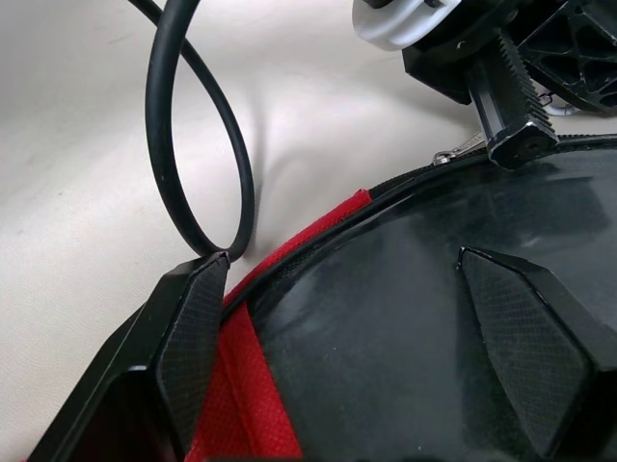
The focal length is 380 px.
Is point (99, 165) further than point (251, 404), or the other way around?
point (99, 165)

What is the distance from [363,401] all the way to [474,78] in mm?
92

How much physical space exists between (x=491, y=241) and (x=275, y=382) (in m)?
0.07

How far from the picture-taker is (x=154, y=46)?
0.08m

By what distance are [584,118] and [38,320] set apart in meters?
0.19

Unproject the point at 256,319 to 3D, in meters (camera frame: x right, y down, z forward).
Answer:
(-0.013, 0.024, 0.102)

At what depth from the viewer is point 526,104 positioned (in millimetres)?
93

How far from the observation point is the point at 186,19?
0.247ft

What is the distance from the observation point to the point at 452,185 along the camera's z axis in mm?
117

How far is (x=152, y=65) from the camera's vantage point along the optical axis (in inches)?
3.02

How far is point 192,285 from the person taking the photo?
2.94 inches

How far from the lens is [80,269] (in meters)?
0.13

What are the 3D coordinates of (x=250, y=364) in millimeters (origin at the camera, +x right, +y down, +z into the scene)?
(-12, 31, 87)

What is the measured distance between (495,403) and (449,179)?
0.208 ft

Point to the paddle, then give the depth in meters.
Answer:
(405,290), 0.103 meters

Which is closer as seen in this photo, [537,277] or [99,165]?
[537,277]

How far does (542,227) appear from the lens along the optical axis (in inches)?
4.33

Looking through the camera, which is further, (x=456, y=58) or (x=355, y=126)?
(x=355, y=126)
